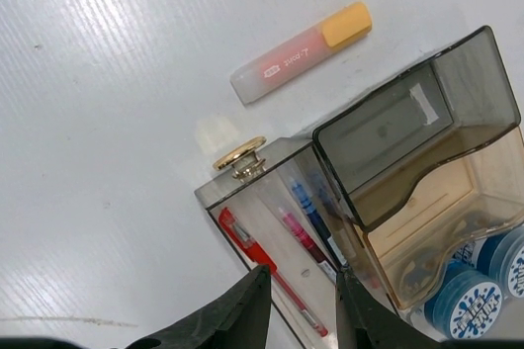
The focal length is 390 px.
Determine the length of the orange highlighter at <301, 51>. Answer in centimeters. Roughly is fine. Tell me briefly.
Answer: Around 12 cm long.
What's the distance from my viewpoint to the orange highlighter at <301, 51>? Answer in centimeters. Roughly is fine. Tell me briefly.
Answer: 28 cm or so.
Would a ruler show the orange highlighter at <301, 51> as wider than 5 cm?
Answer: no
